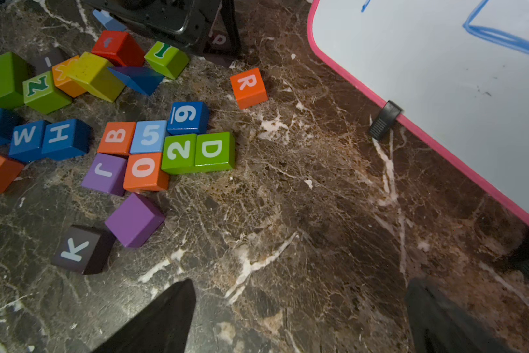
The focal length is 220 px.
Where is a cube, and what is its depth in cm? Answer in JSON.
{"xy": [65, 139], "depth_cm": 20.3}
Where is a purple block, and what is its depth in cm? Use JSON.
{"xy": [137, 217], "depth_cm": 17.6}
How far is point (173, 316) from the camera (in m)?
0.08
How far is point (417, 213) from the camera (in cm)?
18.1
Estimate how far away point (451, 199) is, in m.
0.18
